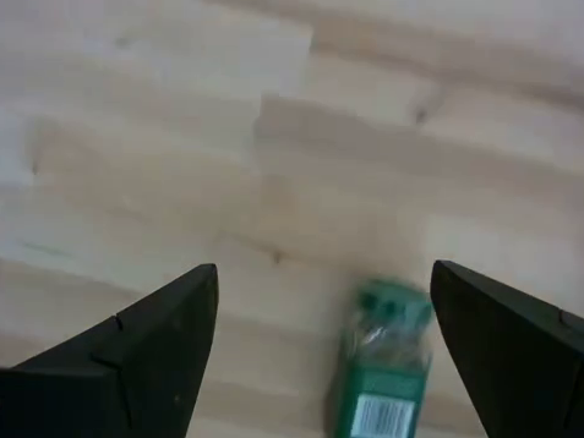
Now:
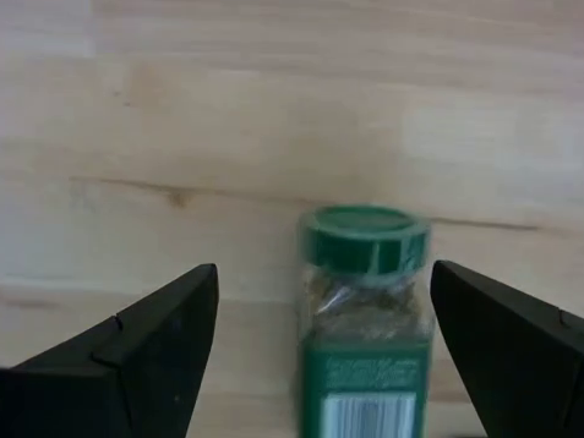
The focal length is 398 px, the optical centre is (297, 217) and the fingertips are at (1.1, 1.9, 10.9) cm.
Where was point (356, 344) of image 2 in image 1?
[383, 365]
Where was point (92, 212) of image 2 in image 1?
[221, 256]
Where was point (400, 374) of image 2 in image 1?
[408, 388]
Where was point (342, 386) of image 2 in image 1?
[371, 389]
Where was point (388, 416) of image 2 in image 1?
[395, 417]
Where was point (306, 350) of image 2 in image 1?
[351, 366]
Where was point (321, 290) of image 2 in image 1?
[366, 327]
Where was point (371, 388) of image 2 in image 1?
[388, 394]
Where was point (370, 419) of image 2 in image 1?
[383, 417]
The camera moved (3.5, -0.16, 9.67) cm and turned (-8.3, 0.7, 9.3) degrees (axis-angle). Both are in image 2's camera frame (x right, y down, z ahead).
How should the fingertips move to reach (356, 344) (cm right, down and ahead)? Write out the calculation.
In image 1: (383, 365)
Lens distortion: small
Corrected for the turn = (383, 365) rotated by (8.3, -0.7, -9.3) degrees = (392, 288)
Shift in y = 288 - 344 = -56 px
Pixels from centre = 288 - 217 = 71 px
Depth = (focal length · move down - pixels from centre · move ahead) / shift = (398 · (-0.16) - 71 · 9.67) / (-56) = (-63.68 - 686.57) / (-56) = -750.25 / (-56) = 13.4 cm
Right of the camera = (x - centre x) · depth / focal length = (356 - 297) · 13.4 / 398 = 2.0 cm
Down from the camera = (y - centre y) · depth / focal length = (344 - 217) · 13.4 / 398 = 4.3 cm
From the fingertips = (right, down, depth) - fingertips = (2.0, 4.3, 13.4) - (1.1, 1.9, 10.9) = (0.9, 2.4, 2.5) cm
Would the fingertips close on that exact spot? no
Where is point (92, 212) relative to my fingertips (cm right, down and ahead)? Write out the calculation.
In image 1: (221, 256)
Lens distortion: small
Corrected for the turn = (221, 256) rotated by (8.3, -0.7, -9.3) degrees = (219, 211)
Shift in x = 219 - 92 = 127 px
Pixels from centre = 219 - 297 = -78 px
Depth = (focal length · move right - pixels from centre · move ahead) / shift = (398 · 3.5 - (-78) · 9.67) / 127 = (1393 - (-754.26)) / 127 = 2147.26 / 127 = 16.9 cm
Right of the camera = (x - centre x) · depth / focal length = (92 - 297) · 16.9 / 398 = -8.7 cm
Down from the camera = (y - centre y) · depth / focal length = (212 - 217) · 16.9 / 398 = -0.2 cm
From the fingertips = (right, down, depth) - fingertips = (-8.7, -0.2, 16.9) - (1.1, 1.9, 10.9) = (-9.8, -2.1, 6.0) cm
Would the fingertips close on that exact spot? no
